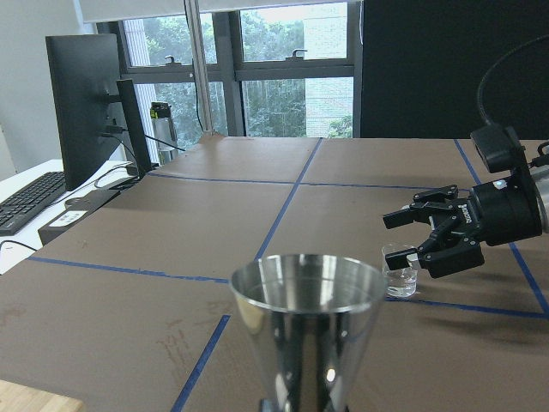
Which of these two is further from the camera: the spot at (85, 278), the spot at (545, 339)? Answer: The spot at (85, 278), by depth.
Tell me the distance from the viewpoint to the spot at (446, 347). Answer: 18 in or so.
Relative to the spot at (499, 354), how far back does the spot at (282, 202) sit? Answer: The spot at (282, 202) sits 16 in further back.
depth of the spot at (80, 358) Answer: The spot at (80, 358) sits about 19 in away.
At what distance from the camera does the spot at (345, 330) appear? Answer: Roughly 9 in.
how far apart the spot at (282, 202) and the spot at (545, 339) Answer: Straight line: 20 in.
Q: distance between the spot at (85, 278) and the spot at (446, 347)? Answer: I get 21 in.
